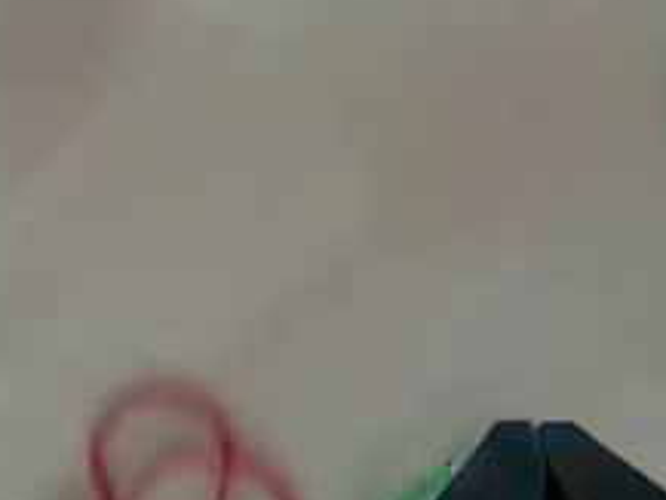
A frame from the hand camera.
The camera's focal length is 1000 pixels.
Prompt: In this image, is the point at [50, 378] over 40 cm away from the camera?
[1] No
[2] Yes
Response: [1] No

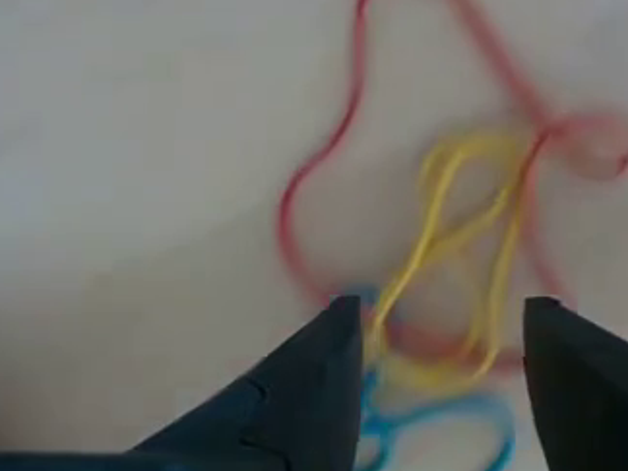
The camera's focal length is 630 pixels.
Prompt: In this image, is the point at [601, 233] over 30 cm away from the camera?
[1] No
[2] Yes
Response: [1] No

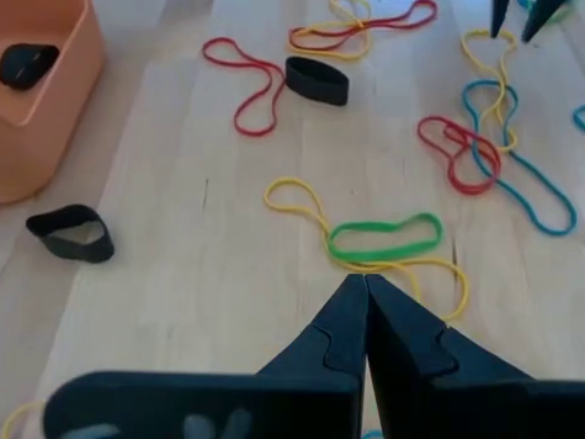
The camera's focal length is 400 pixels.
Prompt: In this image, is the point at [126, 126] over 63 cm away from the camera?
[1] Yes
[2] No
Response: [2] No

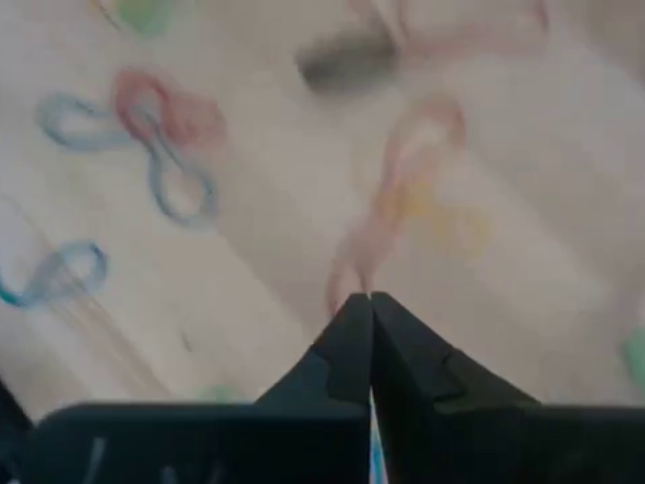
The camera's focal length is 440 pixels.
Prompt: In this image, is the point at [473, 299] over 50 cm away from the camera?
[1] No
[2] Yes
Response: [1] No

